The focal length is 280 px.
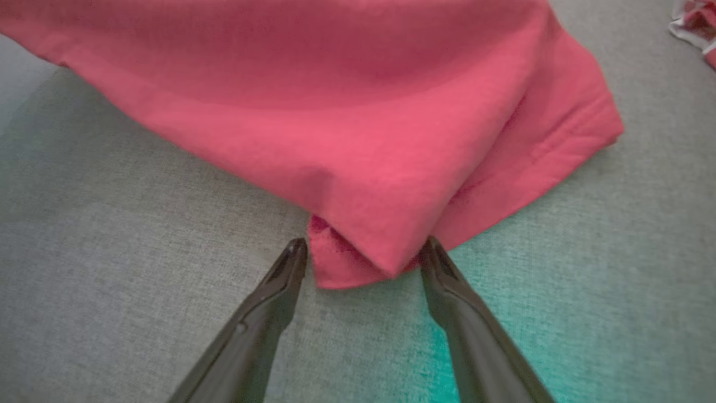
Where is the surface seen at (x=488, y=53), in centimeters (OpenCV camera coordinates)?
(5.0, -6.6, 10.5)

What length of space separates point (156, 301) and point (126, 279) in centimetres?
1.9

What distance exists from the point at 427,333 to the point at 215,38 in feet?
0.45

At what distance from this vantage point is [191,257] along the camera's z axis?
0.11 metres

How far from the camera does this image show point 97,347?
103 mm

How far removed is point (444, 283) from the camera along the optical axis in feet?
0.26

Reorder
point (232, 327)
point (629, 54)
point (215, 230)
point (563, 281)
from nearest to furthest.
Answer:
point (232, 327)
point (563, 281)
point (215, 230)
point (629, 54)

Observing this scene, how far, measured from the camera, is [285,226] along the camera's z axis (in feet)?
0.37

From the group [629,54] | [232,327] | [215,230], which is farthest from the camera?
[629,54]

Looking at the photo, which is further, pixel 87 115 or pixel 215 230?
pixel 87 115

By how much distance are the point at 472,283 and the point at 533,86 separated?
0.279ft

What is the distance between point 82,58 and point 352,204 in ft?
0.44

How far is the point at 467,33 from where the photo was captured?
103mm

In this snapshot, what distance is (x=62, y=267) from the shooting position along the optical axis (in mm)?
117

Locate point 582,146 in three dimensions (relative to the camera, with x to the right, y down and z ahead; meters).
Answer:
(0.087, -0.030, 0.104)

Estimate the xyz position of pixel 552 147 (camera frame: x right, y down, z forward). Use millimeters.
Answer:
(77, -30, 108)

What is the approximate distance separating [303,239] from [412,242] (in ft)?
0.14

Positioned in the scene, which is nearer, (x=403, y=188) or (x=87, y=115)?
(x=403, y=188)

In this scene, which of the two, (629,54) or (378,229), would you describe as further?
(629,54)

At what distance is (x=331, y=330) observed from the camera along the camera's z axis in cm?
9.5

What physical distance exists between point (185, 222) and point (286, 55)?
0.266ft

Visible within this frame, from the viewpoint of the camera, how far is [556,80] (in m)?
0.11

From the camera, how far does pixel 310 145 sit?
0.304 feet
